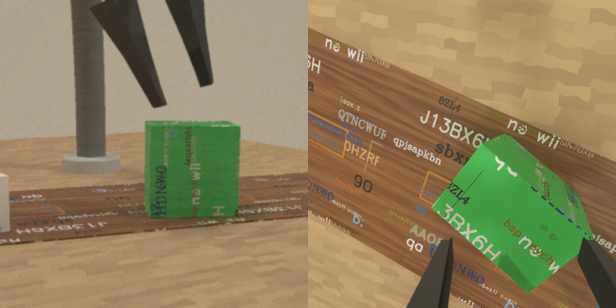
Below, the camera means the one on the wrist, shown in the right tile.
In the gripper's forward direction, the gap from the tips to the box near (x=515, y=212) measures 3 cm.
